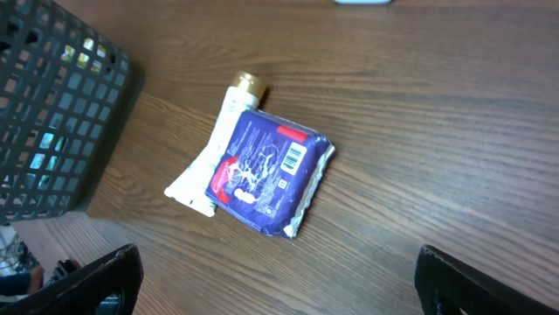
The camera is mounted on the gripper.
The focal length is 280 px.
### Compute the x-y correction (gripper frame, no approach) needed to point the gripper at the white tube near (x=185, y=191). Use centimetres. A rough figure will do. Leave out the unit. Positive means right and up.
(-13, -14)

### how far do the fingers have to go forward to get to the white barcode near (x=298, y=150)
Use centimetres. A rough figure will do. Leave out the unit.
22

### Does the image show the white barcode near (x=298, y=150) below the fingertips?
no

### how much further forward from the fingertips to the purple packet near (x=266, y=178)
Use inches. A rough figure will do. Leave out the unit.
8

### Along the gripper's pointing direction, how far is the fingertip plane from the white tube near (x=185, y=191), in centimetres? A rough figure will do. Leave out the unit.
28

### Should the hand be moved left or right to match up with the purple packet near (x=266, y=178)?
left

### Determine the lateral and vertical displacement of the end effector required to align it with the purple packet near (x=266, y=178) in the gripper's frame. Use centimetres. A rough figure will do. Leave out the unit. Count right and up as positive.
(-1, -9)

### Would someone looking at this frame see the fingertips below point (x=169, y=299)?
no

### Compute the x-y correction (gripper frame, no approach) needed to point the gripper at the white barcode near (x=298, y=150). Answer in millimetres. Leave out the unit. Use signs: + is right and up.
(22, -54)

